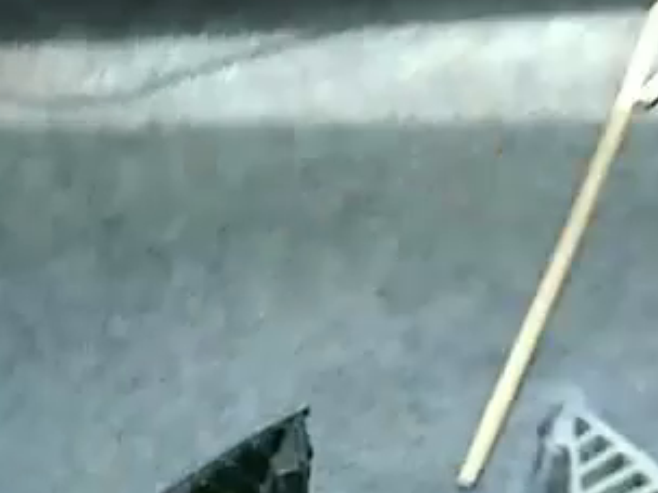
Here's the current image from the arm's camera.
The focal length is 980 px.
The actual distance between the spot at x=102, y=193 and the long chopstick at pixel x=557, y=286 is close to 140 mm.
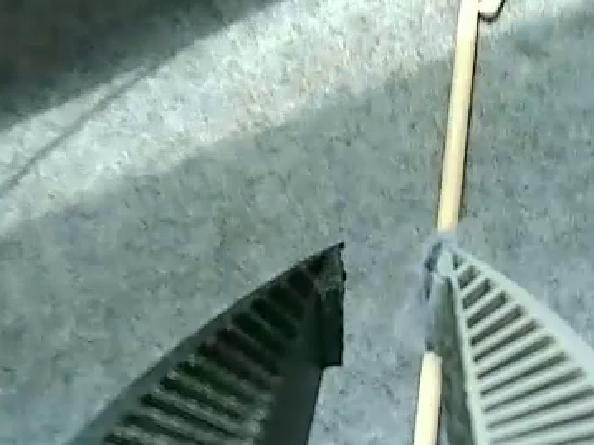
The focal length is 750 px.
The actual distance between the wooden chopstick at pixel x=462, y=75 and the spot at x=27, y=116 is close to 140 mm.
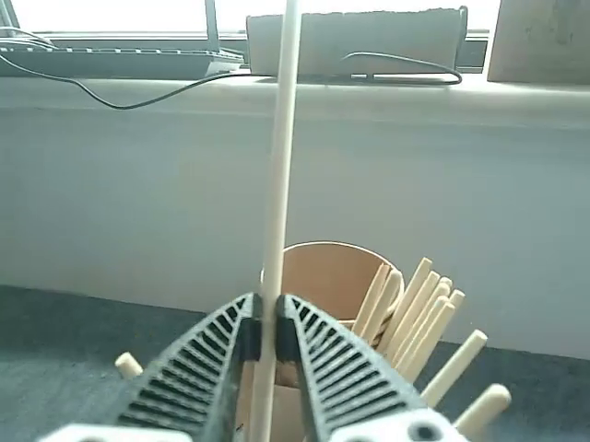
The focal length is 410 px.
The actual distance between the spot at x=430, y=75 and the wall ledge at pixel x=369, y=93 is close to 61 mm.
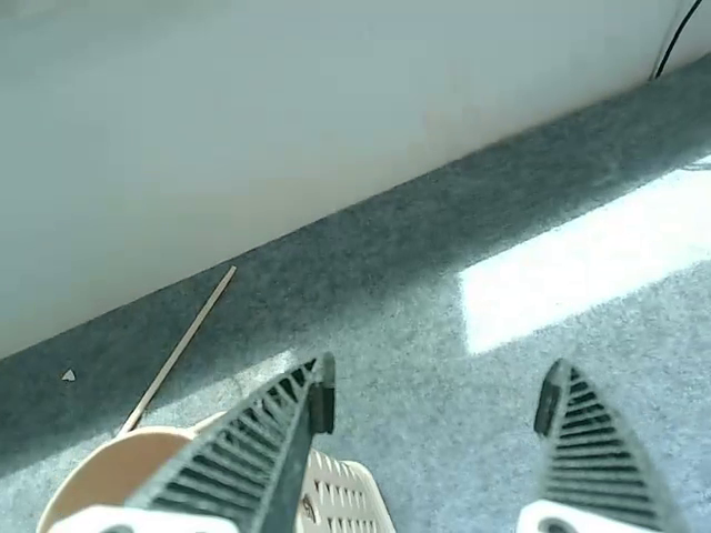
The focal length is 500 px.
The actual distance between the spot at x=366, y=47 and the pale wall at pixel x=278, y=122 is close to 82 mm.
